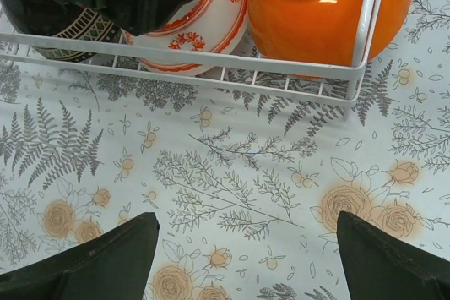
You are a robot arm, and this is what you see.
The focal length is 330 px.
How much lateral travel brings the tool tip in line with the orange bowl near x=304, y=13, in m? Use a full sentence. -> The left-right offset of the orange bowl near x=304, y=13 with respect to the end effector is 0.034 m right.
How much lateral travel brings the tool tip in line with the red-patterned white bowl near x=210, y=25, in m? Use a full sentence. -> The left-right offset of the red-patterned white bowl near x=210, y=25 with respect to the end effector is 0.028 m left.
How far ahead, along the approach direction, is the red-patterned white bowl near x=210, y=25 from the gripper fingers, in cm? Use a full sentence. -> To be level with the red-patterned white bowl near x=210, y=25, the gripper must still advance 16.0 cm.
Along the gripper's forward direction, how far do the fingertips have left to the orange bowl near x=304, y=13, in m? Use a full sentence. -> Along where the gripper points, the separation between its tips and the orange bowl near x=304, y=13 is 0.125 m.
